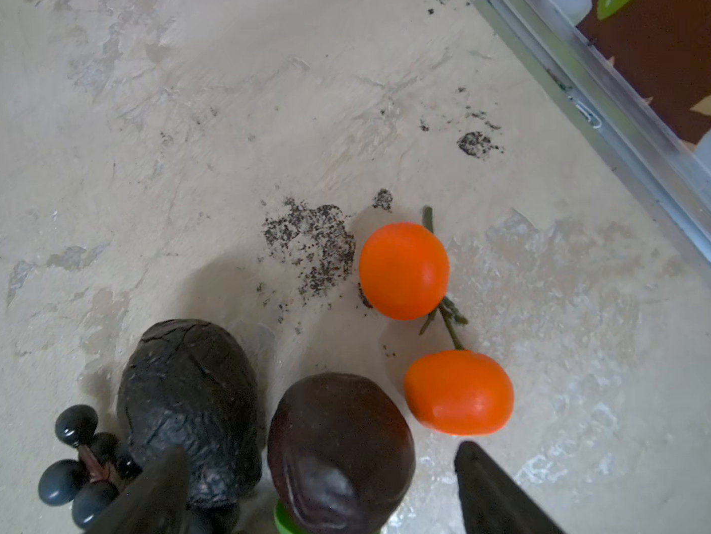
How far does the aluminium frame rail at <621, 111> lie from the point of view of this shot?
a: 23 centimeters
b: 14 centimeters
a

depth from camera for the surface at <293, 86>
a: 12 centimeters
b: 21 centimeters
c: 7 centimeters
d: 4 centimeters
b

Estimate the distance between the camera and the avocado at <193, 389>.
a: 13 centimeters
b: 27 centimeters
c: 56 centimeters
a

Of the surface at <302, 488> and the surface at <272, 284>, which lies nearer to the camera?
a: the surface at <302, 488>
b: the surface at <272, 284>
a

What's the 3D distance the aluminium frame rail at <621, 111> to the avocado at <193, 389>?
a: 19 centimeters
b: 28 centimeters
b

Please report the distance between the lens and the dark purple fruit at <338, 452>.
a: 26 centimeters
b: 12 centimeters
b

How much is the distance from the surface at <302, 488> to the surface at <293, 86>?
a: 43 centimeters
b: 20 centimeters
b

I want to know how far the dark purple fruit at <338, 452> is from the surface at <13, 352>.
a: 14 centimeters
b: 21 centimeters
b

